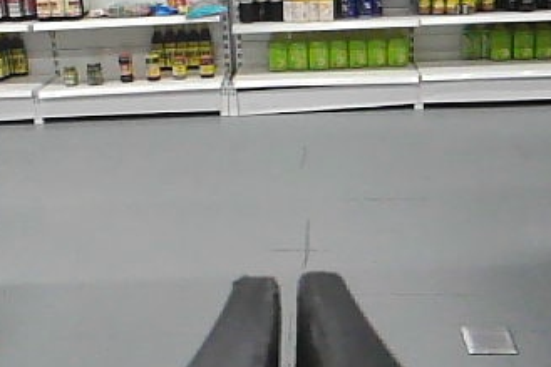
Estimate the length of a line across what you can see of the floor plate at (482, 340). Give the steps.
Physical size ≈ 11.5 cm
Endpoints: (463, 340), (513, 340)
Size in pixels = 513 - 463 = 50 px
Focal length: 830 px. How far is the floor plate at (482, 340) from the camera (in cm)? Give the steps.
Depth = focal length × physical size / size in pixels = 830 × 11.5 / 50 = 190.9 cm
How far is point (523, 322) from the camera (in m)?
2.001
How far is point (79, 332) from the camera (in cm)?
205.1
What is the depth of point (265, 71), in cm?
409.3
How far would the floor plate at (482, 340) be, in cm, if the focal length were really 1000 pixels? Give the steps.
Depth = focal length × physical size / size in pixels = 1000 × 11.5 / 50 = 230.0 cm
